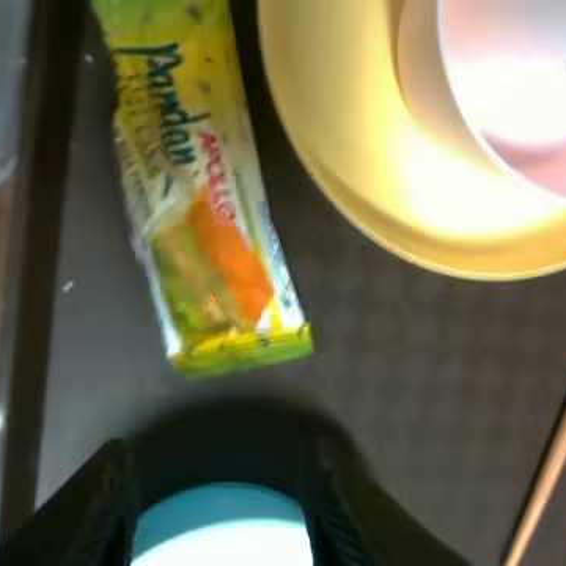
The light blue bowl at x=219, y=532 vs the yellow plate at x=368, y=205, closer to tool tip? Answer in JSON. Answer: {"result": "light blue bowl"}
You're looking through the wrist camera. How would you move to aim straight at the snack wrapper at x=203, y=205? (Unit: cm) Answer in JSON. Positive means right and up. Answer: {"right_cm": 0, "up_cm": 2}
